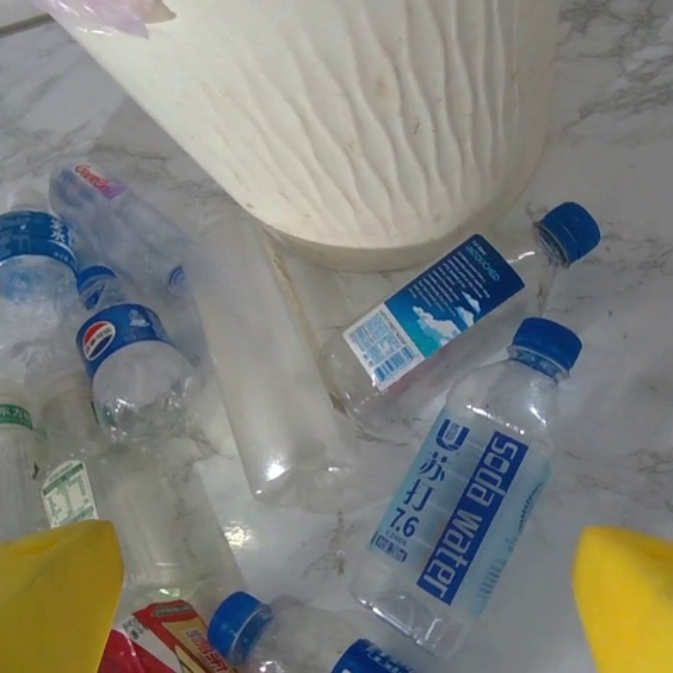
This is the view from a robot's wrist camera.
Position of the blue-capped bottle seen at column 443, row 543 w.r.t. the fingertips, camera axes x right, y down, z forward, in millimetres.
(42, 51, 143)
